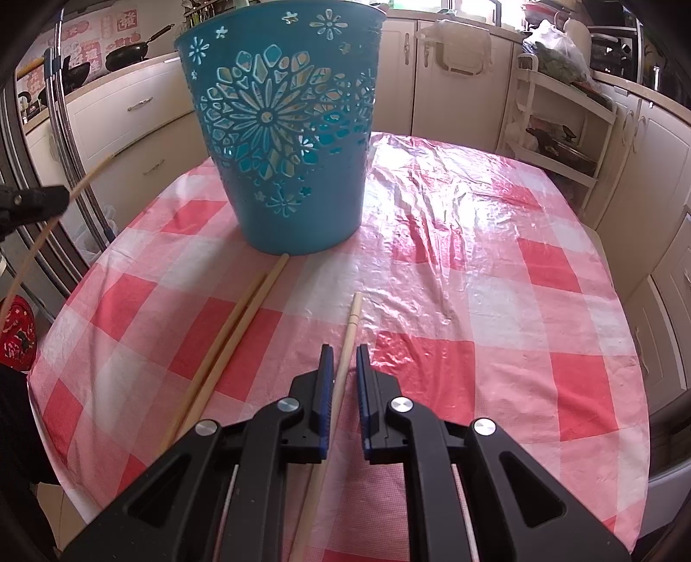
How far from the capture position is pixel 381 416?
0.076 m

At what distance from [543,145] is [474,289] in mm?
864

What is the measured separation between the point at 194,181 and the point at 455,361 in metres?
0.330

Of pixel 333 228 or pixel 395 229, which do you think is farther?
pixel 395 229

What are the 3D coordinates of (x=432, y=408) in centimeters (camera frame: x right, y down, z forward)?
(4.1, 5.5, 11.0)

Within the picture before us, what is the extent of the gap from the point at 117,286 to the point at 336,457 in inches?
8.39

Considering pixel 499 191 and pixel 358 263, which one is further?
pixel 499 191

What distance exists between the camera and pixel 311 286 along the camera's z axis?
0.162 m

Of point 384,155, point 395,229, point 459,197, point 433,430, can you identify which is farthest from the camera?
point 384,155

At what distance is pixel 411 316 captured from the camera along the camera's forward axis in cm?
14.7

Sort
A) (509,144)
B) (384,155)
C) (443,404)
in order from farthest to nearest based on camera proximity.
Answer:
(509,144) → (384,155) → (443,404)

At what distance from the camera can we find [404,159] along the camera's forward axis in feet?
0.938

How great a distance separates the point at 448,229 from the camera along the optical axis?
198 mm

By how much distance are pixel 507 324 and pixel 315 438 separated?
12.9 centimetres

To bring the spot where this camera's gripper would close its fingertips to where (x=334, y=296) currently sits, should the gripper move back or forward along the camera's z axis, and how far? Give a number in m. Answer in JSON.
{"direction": "forward", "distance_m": 0.028}

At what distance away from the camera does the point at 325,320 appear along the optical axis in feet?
0.479

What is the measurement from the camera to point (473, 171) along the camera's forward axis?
0.892 ft

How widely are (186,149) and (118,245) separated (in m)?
1.271

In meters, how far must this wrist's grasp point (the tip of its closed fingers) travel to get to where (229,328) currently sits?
0.070

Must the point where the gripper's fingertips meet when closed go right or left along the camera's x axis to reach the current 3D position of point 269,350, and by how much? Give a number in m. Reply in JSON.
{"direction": "left", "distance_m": 0.041}

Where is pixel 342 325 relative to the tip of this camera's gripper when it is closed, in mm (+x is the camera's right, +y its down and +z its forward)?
(-3, -17, 15)

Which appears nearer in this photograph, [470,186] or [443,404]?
[443,404]

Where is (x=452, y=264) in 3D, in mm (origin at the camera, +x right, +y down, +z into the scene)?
(74, -18, 173)

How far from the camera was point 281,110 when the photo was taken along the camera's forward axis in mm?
101

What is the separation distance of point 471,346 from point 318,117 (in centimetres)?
14.2

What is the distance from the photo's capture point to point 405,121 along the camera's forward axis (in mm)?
904

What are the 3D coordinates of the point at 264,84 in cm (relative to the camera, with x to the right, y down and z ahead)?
(-3.6, -9.2, 8.8)
